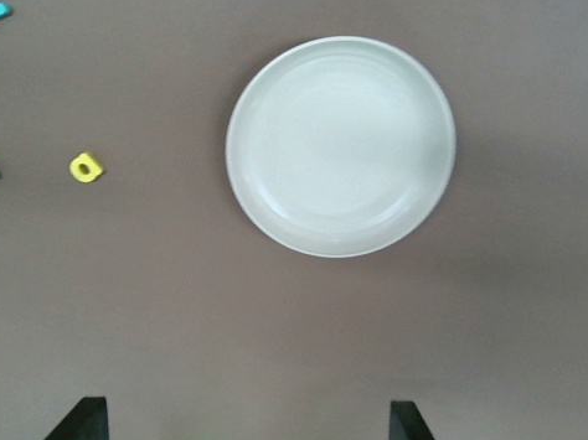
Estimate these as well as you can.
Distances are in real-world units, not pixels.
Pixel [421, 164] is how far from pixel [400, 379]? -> 26.1cm
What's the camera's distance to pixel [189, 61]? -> 41.8cm
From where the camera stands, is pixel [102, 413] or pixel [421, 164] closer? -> pixel [102, 413]
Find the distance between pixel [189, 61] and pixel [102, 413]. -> 33.9cm
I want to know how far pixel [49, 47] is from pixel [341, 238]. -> 31.3cm
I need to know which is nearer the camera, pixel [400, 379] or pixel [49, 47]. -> pixel [49, 47]
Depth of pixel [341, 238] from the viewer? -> 46.9cm
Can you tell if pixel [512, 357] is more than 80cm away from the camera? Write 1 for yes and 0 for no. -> 0
